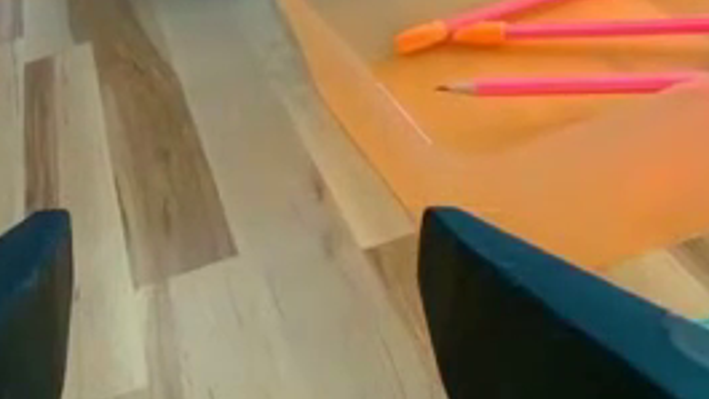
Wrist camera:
**depth from camera for point (517, 183)
Answer in a sentence.**
That's 0.276 metres.

**What's the front-to-back distance from point (672, 269) to point (402, 28), relative to the camera? Tell me briefly.**
Roughly 0.128 metres farther from the camera.

**From the camera's point of view, how much farther is point (627, 87) than point (571, 242)? Tell me briefly.**
0.080 metres farther.

**Please report the distance between the lens and point (276, 271). Tell me briefly.**
Somewhere near 0.335 metres.

**what depth is point (46, 4) at
Tell me briefly.**
Close to 0.568 metres.

**Point (402, 28) from point (627, 87), distance? Answer in a sentence.**
It comes to 0.110 metres.

